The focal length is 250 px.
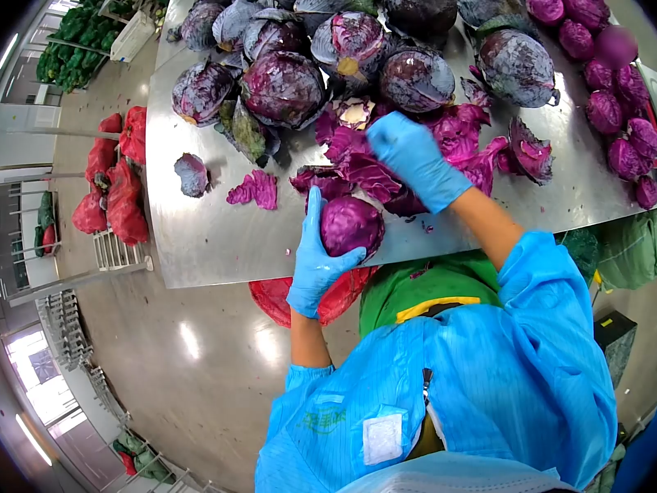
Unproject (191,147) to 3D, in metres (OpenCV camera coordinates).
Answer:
(-0.357, -0.253, 0.547)

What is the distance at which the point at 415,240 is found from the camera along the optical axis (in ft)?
1.472

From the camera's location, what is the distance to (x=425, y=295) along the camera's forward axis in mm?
399

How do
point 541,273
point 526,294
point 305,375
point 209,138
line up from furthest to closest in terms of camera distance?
point 209,138, point 305,375, point 526,294, point 541,273

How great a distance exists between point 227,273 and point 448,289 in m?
0.480

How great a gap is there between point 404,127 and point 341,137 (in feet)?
0.584

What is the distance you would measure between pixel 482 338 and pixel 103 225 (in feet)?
9.213

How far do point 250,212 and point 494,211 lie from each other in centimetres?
46.0

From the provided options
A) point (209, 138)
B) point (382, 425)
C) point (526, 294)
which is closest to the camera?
point (382, 425)

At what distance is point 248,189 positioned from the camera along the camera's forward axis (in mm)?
509

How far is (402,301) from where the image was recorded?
16.69 inches

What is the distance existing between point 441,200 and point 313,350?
28.6 centimetres

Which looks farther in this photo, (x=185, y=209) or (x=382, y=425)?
(x=185, y=209)

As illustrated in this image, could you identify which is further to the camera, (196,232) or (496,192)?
(196,232)

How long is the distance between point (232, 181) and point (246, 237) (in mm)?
133

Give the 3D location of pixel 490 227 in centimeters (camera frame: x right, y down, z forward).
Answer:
(20.2, -2.3, 26.8)

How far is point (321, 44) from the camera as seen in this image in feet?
1.021

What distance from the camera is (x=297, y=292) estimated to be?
0.362 meters

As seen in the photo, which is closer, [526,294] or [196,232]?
[526,294]

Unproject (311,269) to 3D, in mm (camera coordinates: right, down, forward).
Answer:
(-25, 33, 363)

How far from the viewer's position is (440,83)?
294 millimetres

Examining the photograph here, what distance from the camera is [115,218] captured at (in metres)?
1.509

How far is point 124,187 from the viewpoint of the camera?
4.744 ft
